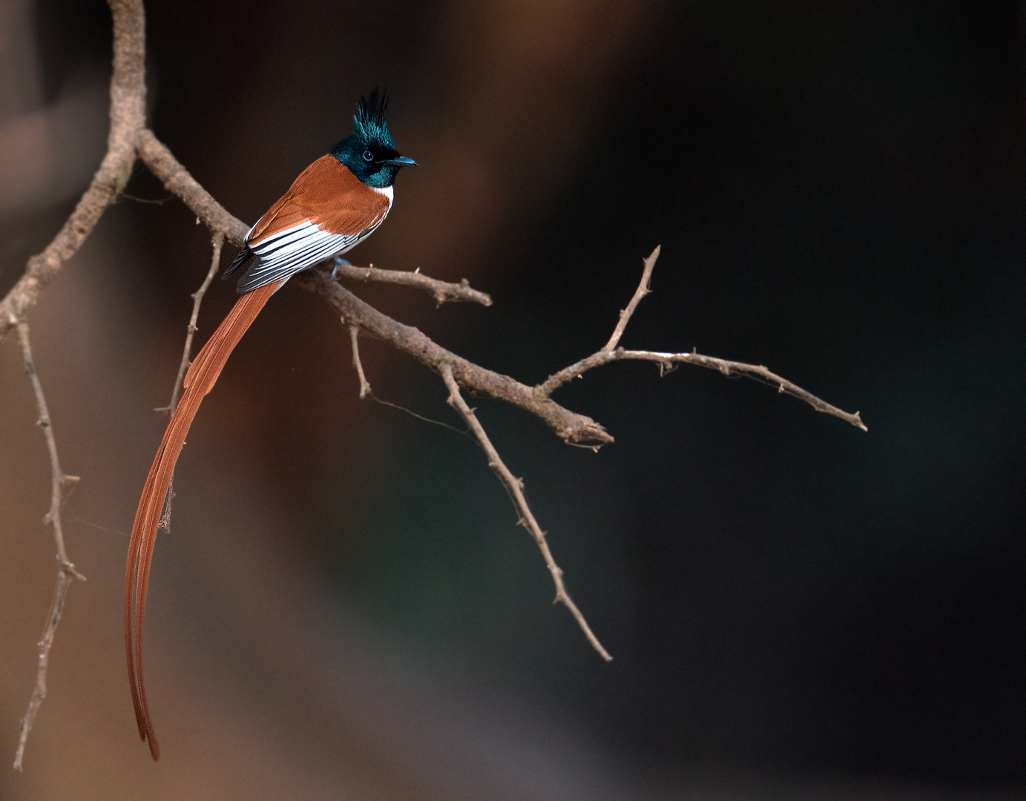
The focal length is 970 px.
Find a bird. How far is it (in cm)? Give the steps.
Pixel: (269, 264)
Endpoints: (141, 736), (377, 89)
Span in pixels = √((377 − 141)² + (736 − 89)²) = 689 px
True span ≈ 37.0 cm
Depth = focal length × true span / span in pixels = 970 × 37.0 / 689 = 52.1 cm
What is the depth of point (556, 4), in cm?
70.8
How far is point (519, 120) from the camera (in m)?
0.723
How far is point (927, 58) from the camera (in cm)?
68.6
